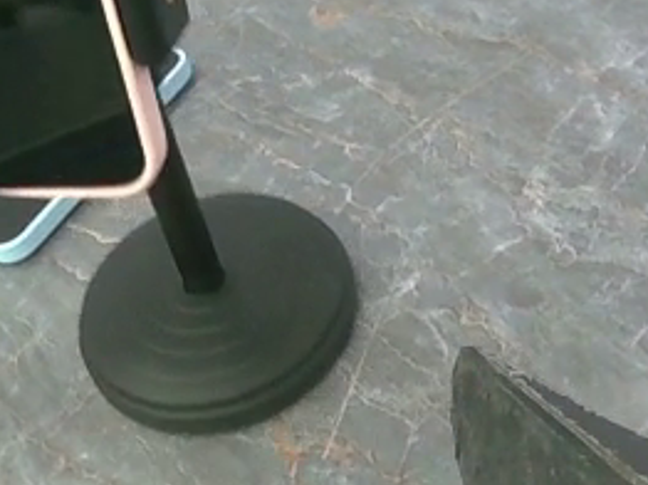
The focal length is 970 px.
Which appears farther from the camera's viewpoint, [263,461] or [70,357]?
[70,357]

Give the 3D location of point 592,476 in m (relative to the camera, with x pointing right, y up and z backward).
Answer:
(0.027, -0.023, -0.100)

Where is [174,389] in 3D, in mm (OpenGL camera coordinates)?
(-55, -54, -350)

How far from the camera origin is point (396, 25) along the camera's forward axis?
1.631 feet

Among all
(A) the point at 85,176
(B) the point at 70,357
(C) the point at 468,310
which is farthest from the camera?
(B) the point at 70,357

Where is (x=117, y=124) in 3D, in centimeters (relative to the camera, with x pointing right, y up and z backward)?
(-5.4, 3.1, -24.8)

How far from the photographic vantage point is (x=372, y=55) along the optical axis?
19.05 inches

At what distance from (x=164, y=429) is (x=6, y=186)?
0.411 feet

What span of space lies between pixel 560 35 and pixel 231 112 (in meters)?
0.159

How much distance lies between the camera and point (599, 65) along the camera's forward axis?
1.451 ft

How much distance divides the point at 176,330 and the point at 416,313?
9.1cm

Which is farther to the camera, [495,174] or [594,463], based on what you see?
[495,174]

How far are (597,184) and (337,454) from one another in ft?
0.499

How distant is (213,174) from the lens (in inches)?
17.79

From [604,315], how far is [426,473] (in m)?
0.087

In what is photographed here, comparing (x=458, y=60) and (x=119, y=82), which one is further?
(x=458, y=60)

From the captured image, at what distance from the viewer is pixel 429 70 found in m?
0.466

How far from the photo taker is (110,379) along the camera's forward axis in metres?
0.362

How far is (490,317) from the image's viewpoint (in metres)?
0.364

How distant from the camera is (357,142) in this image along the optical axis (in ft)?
1.459

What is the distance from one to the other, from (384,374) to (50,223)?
0.602 feet

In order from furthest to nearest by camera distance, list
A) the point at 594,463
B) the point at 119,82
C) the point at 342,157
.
the point at 342,157
the point at 119,82
the point at 594,463

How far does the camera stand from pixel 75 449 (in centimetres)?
36.4
